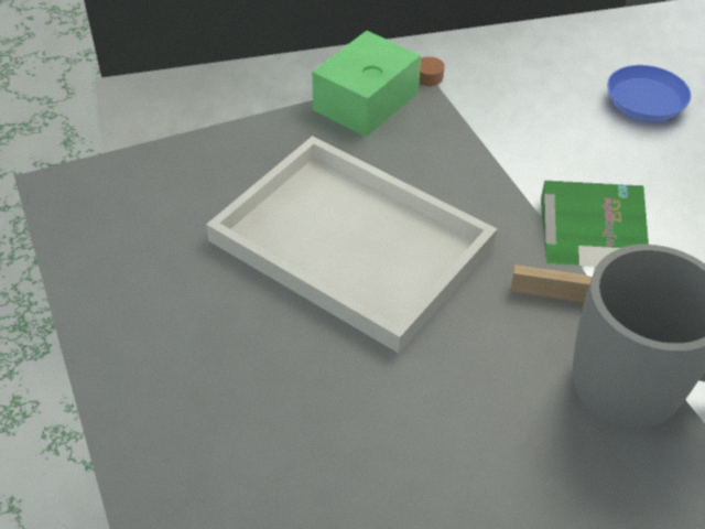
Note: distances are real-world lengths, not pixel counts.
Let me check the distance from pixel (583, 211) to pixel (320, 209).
20 centimetres
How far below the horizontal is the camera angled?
48 degrees
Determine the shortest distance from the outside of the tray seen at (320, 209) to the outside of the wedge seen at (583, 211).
4 centimetres
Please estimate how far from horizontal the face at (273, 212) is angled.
0 degrees
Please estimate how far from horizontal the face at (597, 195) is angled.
15 degrees
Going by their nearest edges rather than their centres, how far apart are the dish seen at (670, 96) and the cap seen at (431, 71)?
14 centimetres
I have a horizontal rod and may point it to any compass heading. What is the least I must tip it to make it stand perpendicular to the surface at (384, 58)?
90 degrees
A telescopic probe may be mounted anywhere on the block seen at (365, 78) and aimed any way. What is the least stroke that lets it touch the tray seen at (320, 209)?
4 centimetres
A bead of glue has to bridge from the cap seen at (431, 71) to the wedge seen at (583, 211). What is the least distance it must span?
16 centimetres
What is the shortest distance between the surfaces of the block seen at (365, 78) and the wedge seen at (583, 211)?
15 centimetres
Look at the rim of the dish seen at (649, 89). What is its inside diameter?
7 centimetres
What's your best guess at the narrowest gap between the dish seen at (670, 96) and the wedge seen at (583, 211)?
10 centimetres
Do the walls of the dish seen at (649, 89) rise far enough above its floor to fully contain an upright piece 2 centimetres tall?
no
